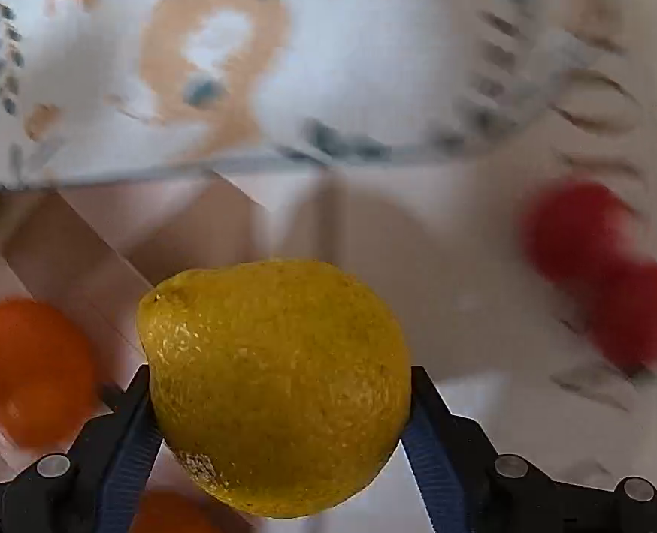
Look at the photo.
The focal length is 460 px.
[request] Work out whether pixel (583, 369) or pixel (395, 364) is the more distant one.
[reply] pixel (583, 369)
[request] Who's farther from the camera here, pixel (23, 136) or pixel (522, 287)?
[reply] pixel (23, 136)
[request] Estimate how far from the lens pixel (440, 30) is.
[reply] approximately 12.7 cm
[request] Work out how far pixel (440, 30) is from pixel (583, 369).
[reply] approximately 11.4 cm
[request] What's the distance to pixel (46, 327) from the camera position?
[reply] approximately 14.2 cm
